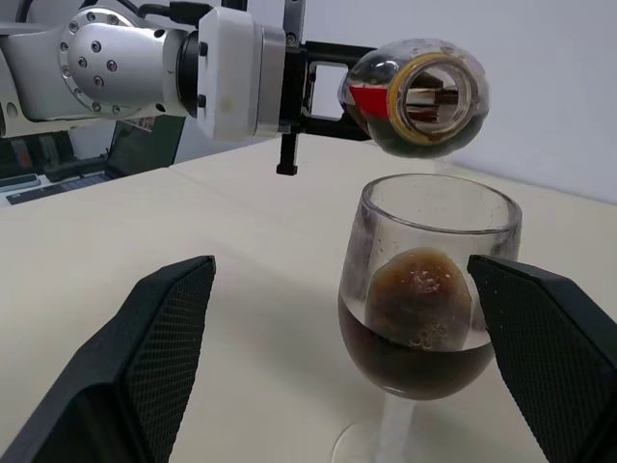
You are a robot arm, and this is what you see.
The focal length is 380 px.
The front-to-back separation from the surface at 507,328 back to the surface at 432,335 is 6.5 cm.
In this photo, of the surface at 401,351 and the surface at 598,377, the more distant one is the surface at 401,351.
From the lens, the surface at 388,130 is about 16.3 cm away.
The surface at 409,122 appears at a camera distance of 15.4 cm.
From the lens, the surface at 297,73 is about 17.5 cm away.
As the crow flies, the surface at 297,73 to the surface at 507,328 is 13.9 cm.
